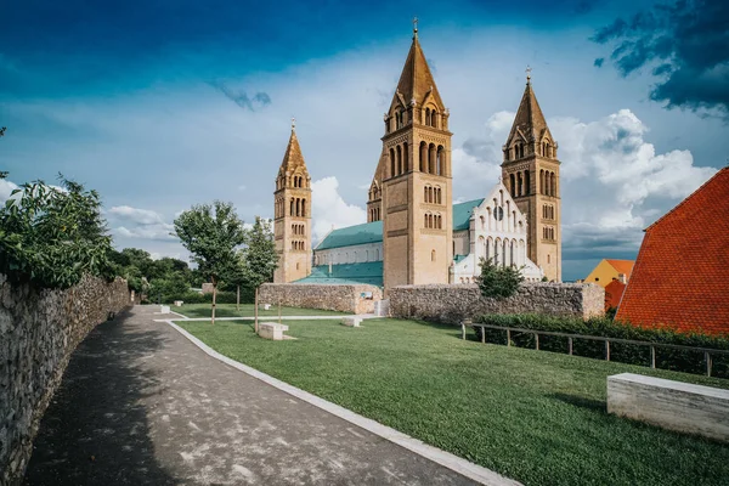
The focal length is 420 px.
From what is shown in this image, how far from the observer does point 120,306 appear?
1233 inches

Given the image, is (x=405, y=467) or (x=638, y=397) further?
(x=638, y=397)

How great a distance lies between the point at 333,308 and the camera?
34875mm

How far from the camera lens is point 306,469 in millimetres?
5219

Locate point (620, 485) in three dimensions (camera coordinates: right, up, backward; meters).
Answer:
(2.89, -2.74, -4.78)

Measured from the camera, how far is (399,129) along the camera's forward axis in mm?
39688

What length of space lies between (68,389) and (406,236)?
31.2 metres

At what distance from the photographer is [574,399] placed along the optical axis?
8359mm

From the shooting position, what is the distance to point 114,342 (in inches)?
595

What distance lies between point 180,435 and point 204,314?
25.2m

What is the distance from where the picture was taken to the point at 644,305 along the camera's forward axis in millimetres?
15914

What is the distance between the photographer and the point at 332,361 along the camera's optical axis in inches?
467

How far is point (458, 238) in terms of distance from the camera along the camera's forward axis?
42625 millimetres

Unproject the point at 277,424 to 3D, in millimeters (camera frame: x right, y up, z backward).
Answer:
(-1395, -2916, -6797)

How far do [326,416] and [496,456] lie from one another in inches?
115

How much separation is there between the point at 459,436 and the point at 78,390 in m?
7.54

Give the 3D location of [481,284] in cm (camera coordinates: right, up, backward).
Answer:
(634, -227, -2291)

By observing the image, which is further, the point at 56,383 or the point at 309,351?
the point at 309,351

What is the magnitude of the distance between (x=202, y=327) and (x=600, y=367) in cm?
1659

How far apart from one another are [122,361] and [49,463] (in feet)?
22.9

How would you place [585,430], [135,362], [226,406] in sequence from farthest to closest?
[135,362], [226,406], [585,430]

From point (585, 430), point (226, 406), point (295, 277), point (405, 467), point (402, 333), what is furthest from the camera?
point (295, 277)

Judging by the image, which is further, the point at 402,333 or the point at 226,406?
the point at 402,333
